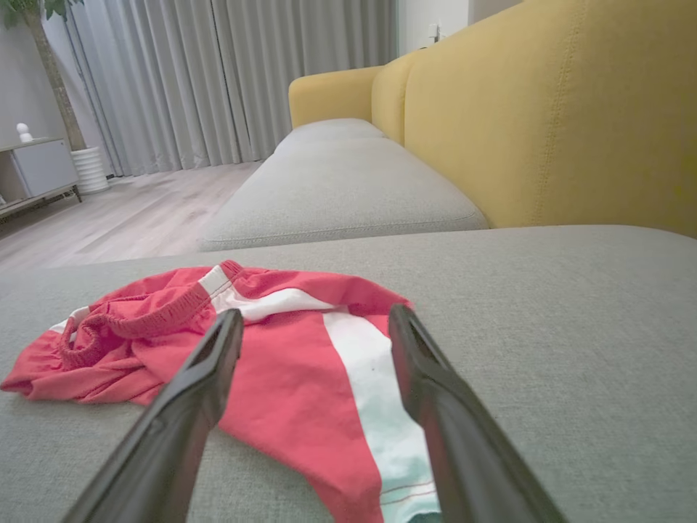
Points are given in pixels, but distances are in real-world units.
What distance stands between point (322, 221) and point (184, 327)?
44.3 cm

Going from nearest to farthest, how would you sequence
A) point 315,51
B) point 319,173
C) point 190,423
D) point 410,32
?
point 190,423 < point 319,173 < point 410,32 < point 315,51

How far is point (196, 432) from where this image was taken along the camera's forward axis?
2.77 inches

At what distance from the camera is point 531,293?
1.039 ft

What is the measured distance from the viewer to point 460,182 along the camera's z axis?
0.877 m

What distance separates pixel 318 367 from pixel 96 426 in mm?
151

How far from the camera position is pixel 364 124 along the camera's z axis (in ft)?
7.056

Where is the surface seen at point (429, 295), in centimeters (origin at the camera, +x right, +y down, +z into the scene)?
(7.0, 3.0, 31.9)

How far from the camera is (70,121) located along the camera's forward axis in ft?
9.193

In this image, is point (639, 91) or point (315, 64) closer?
point (639, 91)

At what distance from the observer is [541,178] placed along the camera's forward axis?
596mm

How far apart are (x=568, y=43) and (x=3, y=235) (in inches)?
114.63

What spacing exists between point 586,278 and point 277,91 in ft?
11.964

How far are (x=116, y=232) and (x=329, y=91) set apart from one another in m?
1.764

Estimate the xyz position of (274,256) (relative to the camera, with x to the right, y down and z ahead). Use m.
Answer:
(-0.092, -0.007, 0.435)

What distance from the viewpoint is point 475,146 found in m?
0.791

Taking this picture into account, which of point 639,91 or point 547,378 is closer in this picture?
point 547,378

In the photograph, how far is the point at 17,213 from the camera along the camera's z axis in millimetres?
2501

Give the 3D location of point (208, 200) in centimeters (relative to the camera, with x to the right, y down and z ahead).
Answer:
(-93.2, -40.8, 233.1)

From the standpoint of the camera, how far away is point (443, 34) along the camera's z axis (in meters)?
1.996

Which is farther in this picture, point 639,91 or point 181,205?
point 181,205

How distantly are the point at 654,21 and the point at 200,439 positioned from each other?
0.697 meters

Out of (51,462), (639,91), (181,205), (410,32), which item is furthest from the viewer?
(410,32)
